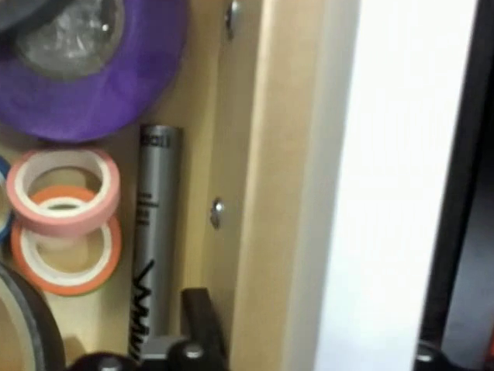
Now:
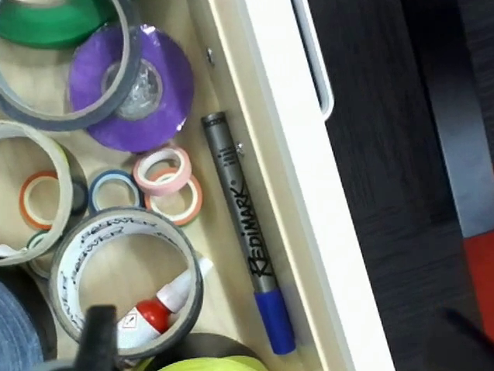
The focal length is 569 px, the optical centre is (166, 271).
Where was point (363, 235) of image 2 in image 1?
hidden
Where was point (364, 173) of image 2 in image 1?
hidden
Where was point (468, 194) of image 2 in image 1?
[464, 322]
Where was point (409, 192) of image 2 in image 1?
hidden
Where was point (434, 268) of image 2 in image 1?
out of view
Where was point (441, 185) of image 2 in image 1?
[438, 299]
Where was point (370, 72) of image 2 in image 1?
hidden
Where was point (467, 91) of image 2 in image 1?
out of view
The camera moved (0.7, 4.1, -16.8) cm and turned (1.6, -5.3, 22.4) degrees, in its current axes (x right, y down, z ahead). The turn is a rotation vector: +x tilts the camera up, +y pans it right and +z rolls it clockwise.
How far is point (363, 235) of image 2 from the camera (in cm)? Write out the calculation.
Same point in image 1: hidden, so can't triangulate
Estimated depth ~ 109.3 cm
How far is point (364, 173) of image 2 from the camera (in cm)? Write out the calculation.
Same point in image 1: hidden, so can't triangulate
Estimated depth ~ 107.2 cm
